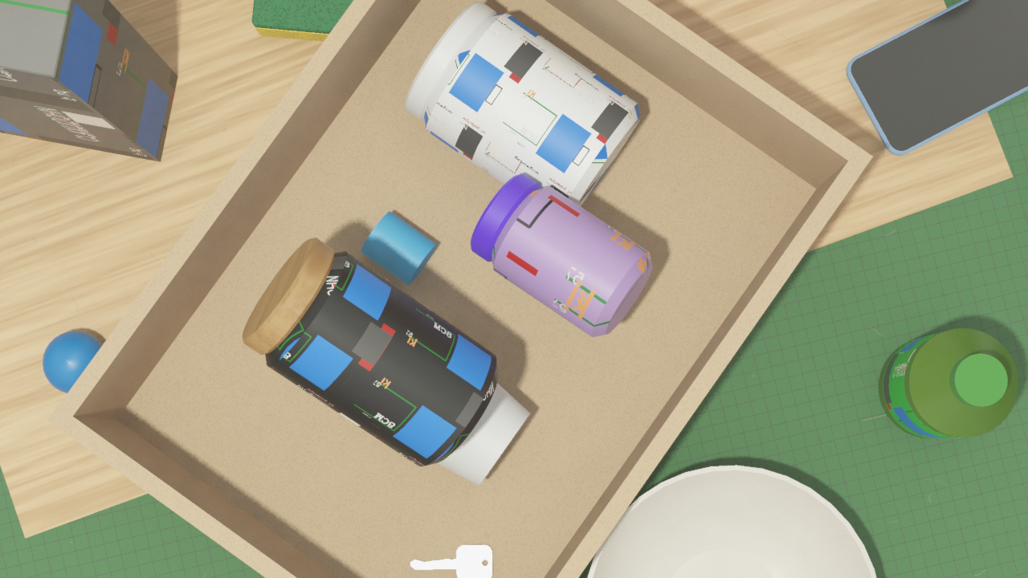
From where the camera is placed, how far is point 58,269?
1.198 m

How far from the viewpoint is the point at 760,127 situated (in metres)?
1.143

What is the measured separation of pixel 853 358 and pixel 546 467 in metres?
0.208

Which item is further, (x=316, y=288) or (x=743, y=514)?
(x=743, y=514)

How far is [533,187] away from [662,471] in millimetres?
212

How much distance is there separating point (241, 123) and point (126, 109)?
5.04 inches

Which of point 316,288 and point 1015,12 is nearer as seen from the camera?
point 316,288

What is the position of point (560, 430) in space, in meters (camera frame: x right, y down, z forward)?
(0.030, 0.090, 1.185)

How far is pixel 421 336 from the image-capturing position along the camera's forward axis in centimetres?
103.5

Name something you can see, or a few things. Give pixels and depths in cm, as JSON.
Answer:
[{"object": "ball", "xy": [68, 358], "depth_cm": 115.3}]

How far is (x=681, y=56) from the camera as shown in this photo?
3.647ft

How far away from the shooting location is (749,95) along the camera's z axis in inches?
42.99

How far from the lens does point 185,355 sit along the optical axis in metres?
1.190

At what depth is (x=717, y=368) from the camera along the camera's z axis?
1.071 m

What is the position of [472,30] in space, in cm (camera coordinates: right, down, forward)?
(-2.5, -15.6, 112.4)

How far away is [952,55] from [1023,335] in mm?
186

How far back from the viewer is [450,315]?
1.191 m

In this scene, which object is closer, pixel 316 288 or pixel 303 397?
pixel 316 288
